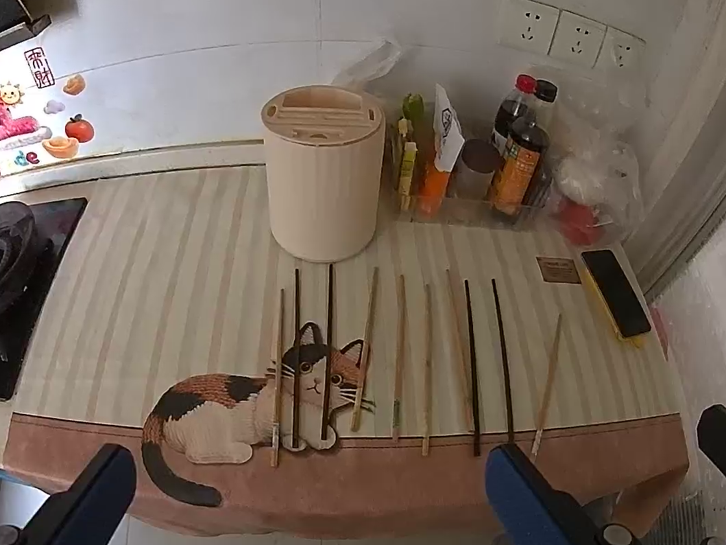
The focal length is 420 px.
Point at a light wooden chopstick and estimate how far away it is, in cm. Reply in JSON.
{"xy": [369, 326], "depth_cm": 52.6}
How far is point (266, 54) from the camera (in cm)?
52.2
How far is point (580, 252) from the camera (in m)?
0.59
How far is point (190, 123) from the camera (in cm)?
62.9
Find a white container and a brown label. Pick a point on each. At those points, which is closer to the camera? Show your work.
White container: at (323, 134), depth ≈ 42.8 cm
Brown label: at (559, 270), depth ≈ 57.5 cm
Comparison: 42.8 < 57.5
Closer: white container
